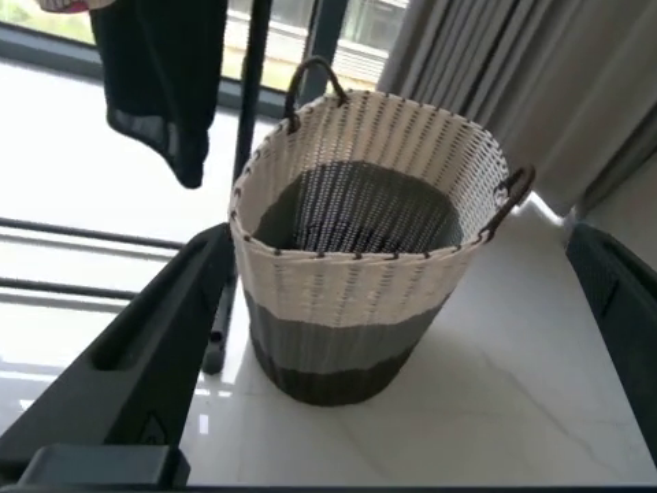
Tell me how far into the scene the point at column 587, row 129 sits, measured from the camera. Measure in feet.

5.2 feet

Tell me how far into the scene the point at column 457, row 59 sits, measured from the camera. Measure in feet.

4.5 feet

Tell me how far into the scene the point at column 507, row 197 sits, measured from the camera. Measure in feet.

2.4 feet

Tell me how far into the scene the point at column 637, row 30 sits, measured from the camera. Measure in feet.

4.6 feet

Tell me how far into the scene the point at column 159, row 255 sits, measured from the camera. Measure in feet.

3.9 feet

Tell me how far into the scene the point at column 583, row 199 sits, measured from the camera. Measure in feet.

5.7 feet

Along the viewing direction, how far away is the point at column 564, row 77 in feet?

4.9 feet

